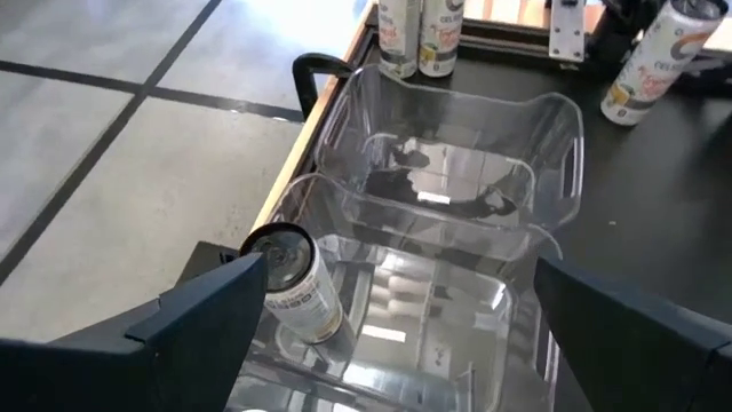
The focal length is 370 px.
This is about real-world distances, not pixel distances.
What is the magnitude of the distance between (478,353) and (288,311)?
0.677 feet

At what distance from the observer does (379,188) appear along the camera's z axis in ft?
1.57

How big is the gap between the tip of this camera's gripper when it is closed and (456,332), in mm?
302

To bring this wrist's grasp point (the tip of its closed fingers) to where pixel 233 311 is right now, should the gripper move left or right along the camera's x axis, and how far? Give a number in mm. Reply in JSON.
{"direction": "left", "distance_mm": 41}

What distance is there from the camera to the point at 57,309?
4.164 ft

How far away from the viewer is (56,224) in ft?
4.74

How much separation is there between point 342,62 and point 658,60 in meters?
0.40

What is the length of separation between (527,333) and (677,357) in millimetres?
348

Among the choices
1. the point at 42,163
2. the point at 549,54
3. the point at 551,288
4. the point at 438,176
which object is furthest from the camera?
the point at 42,163

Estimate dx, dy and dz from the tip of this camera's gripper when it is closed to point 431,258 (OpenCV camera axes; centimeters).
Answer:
(6.1, 3.6, 31.5)

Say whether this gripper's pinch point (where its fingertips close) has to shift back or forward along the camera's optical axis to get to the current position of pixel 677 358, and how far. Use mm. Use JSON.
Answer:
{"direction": "back", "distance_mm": 46}

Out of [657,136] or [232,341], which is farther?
[657,136]

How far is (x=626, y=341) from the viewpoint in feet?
0.24

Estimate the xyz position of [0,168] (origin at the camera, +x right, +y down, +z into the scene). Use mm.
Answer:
(-1609, -180, 1603)

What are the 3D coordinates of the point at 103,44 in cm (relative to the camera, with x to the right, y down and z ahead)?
(-145.8, -91.1, 201.1)

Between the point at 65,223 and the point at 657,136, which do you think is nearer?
the point at 657,136

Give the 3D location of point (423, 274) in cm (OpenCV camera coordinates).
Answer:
(6.1, 7.2, 41.6)

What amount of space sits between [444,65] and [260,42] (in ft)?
5.59

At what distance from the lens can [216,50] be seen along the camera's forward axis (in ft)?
6.37

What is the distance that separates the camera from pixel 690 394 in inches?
2.42

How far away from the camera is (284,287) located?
249 millimetres

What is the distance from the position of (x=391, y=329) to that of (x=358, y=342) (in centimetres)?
3.7

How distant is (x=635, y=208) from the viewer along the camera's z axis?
0.44 metres

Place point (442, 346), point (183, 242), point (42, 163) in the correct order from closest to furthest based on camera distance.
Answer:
point (442, 346) → point (183, 242) → point (42, 163)

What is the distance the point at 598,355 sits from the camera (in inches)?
3.21

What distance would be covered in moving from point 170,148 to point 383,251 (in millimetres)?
1509

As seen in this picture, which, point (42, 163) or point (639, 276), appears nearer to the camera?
point (639, 276)
